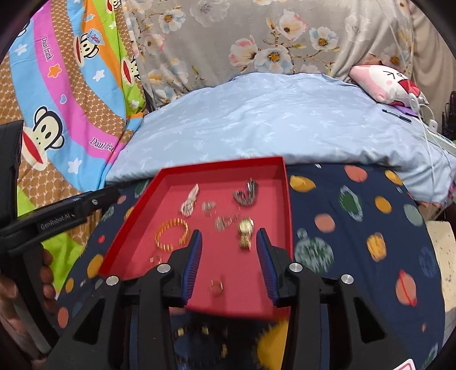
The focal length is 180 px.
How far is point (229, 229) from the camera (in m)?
0.255
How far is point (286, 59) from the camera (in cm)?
75.4
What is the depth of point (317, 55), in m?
0.671
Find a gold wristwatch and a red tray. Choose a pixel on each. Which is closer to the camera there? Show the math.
Gold wristwatch: at (246, 225), depth ≈ 23.8 cm
Red tray: at (228, 263), depth ≈ 21.3 cm
Depths: 21.3 < 23.8
Closer to the camera: red tray
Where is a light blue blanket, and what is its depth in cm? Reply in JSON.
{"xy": [303, 118], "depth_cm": 42.5}
